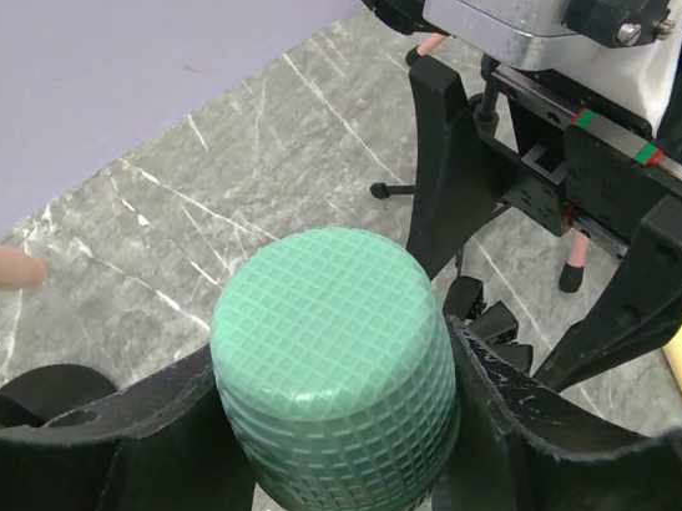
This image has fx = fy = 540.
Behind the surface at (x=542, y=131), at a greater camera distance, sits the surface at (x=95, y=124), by 13.8 inches.
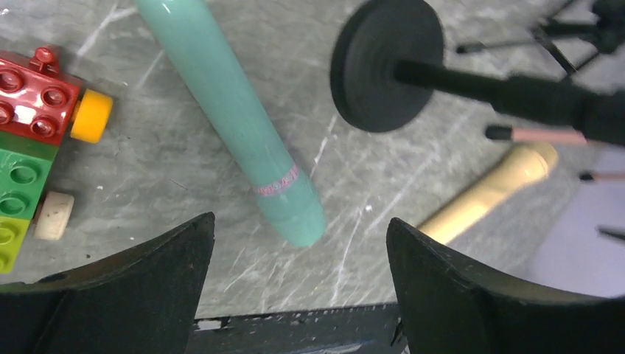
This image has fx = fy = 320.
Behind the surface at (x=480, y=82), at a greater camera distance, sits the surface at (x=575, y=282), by 16.7 inches.
